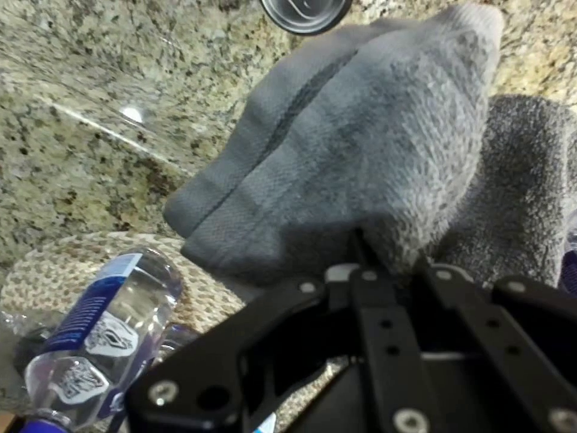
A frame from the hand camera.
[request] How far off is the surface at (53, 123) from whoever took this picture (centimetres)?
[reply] 35.5 cm
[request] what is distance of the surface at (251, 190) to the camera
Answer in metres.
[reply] 0.168 m
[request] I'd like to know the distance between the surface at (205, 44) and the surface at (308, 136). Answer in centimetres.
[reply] 30.7 cm
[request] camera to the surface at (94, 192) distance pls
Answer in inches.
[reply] 15.2 in
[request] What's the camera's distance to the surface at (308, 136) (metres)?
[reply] 0.157 m
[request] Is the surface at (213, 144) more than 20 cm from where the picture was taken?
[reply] yes
